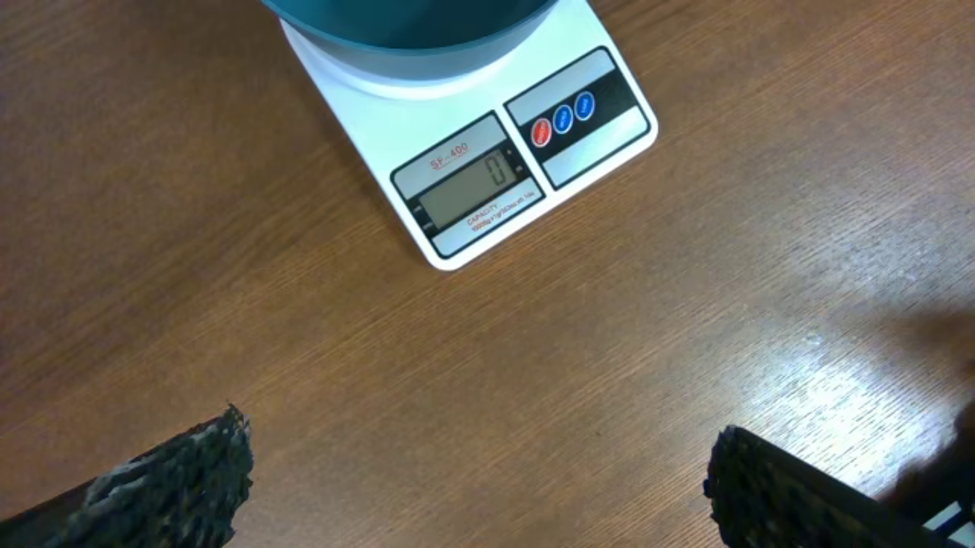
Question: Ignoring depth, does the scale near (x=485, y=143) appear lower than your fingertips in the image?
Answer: No

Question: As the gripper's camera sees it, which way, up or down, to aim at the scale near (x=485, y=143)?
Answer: Up

